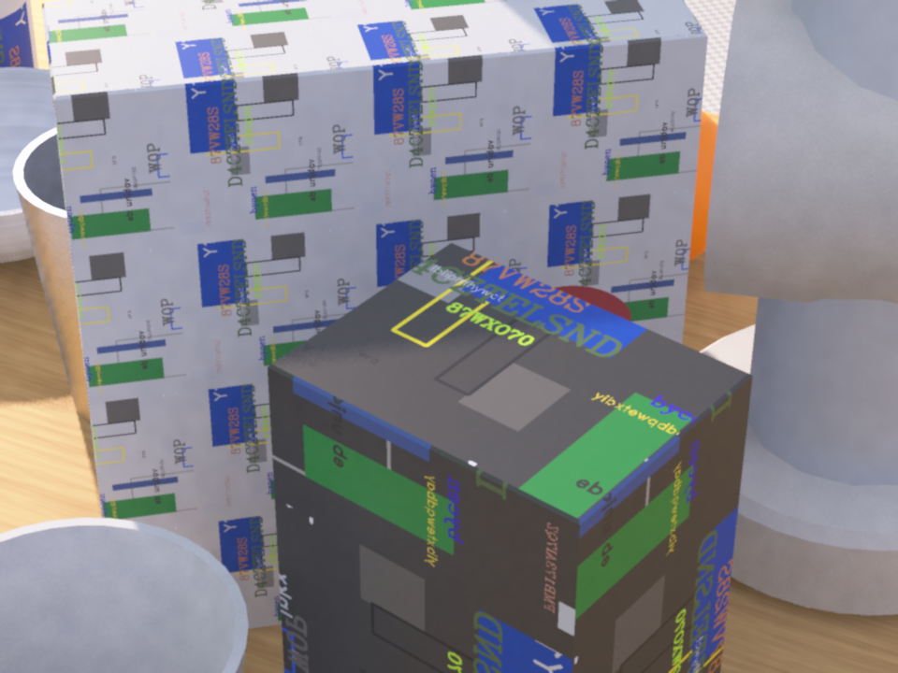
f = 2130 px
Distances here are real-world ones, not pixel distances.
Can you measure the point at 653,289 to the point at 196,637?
roughly 6.7 inches
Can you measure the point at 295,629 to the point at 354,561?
roughly 1.6 inches
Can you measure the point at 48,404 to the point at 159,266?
roughly 7.7 inches
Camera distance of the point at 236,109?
That's 22.3 inches.
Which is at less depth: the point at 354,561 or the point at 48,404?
the point at 354,561
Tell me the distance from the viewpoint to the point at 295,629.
Looks like 21.8 inches.
